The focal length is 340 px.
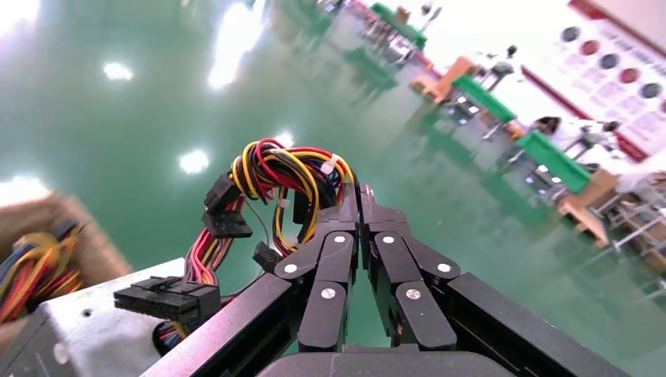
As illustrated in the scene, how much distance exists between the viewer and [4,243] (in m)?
0.26

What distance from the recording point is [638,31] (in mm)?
5761

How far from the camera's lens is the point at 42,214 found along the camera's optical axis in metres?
0.28

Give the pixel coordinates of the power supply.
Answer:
(86,338)

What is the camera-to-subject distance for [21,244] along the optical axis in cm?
25.2

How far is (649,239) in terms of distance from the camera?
18.798 ft

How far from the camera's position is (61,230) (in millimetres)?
266

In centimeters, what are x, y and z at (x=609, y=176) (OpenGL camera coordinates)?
(443.9, 25.0, -550.2)

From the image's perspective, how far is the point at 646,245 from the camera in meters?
5.75

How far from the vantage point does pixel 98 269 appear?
27.4 centimetres
